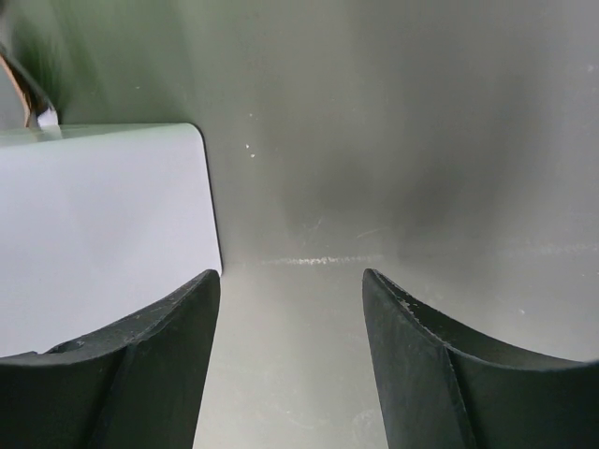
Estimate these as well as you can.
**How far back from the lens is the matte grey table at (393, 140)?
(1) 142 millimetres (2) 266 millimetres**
(1)

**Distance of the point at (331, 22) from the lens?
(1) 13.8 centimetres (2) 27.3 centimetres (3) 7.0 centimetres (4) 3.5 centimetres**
(1)

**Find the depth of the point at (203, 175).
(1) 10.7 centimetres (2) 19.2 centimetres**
(2)

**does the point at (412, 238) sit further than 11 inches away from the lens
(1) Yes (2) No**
(2)

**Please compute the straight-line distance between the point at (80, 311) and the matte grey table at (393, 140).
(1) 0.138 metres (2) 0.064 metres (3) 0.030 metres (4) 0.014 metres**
(1)

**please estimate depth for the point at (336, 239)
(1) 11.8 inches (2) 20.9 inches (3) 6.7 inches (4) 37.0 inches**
(3)

